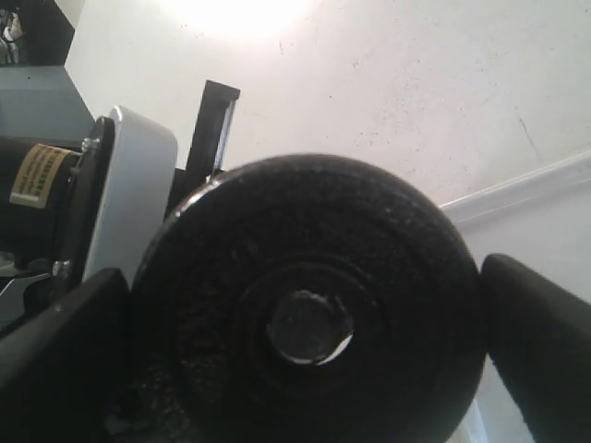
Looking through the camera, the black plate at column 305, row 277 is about 10.2 cm away.
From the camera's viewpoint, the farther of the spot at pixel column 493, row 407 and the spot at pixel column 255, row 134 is the spot at pixel column 255, row 134.
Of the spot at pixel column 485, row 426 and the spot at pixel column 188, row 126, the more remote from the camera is the spot at pixel column 188, row 126.
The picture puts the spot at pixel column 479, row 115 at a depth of 35.1 cm.
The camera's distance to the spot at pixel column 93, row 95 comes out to 85.5 cm.
